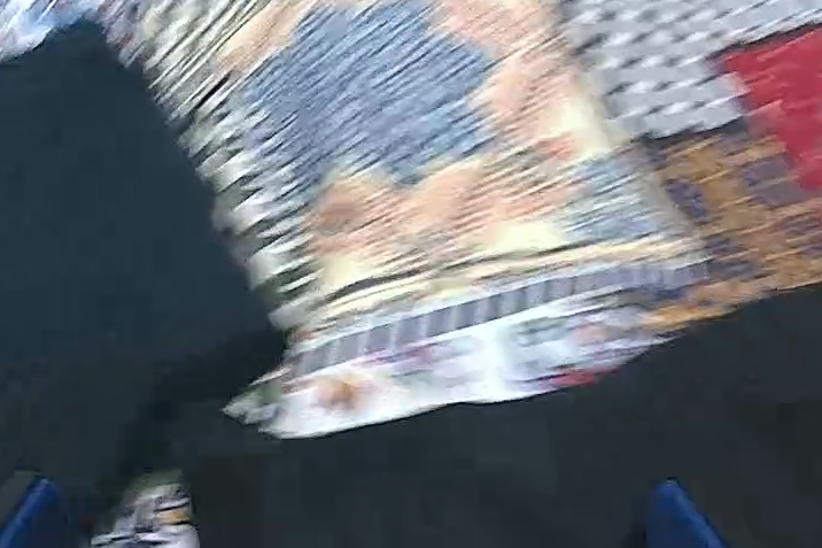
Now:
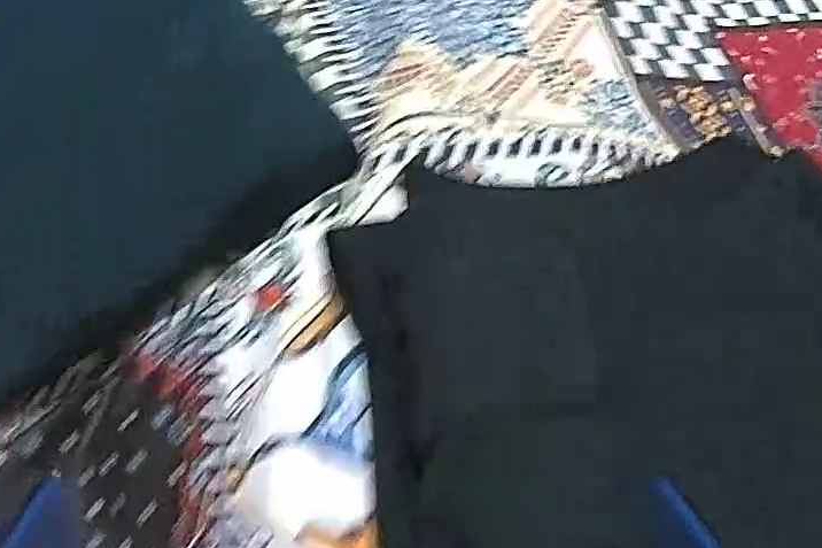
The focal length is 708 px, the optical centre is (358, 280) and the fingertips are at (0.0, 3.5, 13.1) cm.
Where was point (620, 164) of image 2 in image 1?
[615, 312]
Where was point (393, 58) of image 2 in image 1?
[323, 191]
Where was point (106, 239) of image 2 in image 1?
[29, 448]
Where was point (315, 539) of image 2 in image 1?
out of view
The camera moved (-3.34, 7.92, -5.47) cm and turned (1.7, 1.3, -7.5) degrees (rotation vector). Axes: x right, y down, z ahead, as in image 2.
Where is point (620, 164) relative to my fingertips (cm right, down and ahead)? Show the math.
Match in image 1: (615, 312)
Lens distortion: significant, but it mostly cancels in the depth
With the camera's turn undone = (615, 312) rotated by (-1.7, -1.3, 7.5) degrees = (590, 365)
Shift in y = 365 − 164 = 201 px
Pixels from centre = 365 − 280 = 85 px
Depth = (focal length × move down − pixels from centre × move ahead) / shift = (708 × 7.92 − 85 × (-5.47)) / 201 = (5607.36 − (-464.95)) / 201 = 6072.31 / 201 = 30.2 cm
Right of the camera ≈ 11.9 cm
Down from the camera ≈ -5.2 cm
From the fingertips = (right, down, depth) − fingertips = (11.9, -5.2, 30.2) − (0.0, 3.5, 13.1) = (11.9, -8.7, 17.1) cm
Between the fingers? no
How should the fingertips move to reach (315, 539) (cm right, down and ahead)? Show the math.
Match in image 1: out of view, so can't triangulate
Depth by eye ≈ 19.4 cm
Right of the camera ≈ -1.3 cm
Down from the camera ≈ 7.4 cm
From the fingertips = (right, down, depth) − fingertips = (-1.3, 7.4, 19.4) − (0.0, 3.5, 13.1) = (-1.3, 3.9, 6.3) cm
Between the fingers? no
